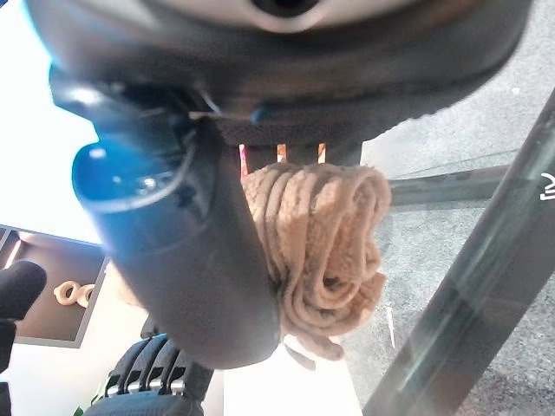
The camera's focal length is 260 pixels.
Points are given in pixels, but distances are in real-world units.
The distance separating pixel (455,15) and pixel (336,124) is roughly 2.8 cm.
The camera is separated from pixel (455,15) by 4.2 cm.
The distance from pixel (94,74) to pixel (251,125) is 3.2 cm.
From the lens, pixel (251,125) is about 6.5 cm away.
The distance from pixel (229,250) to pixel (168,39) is 4.5 cm.
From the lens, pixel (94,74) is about 4.8 cm away.
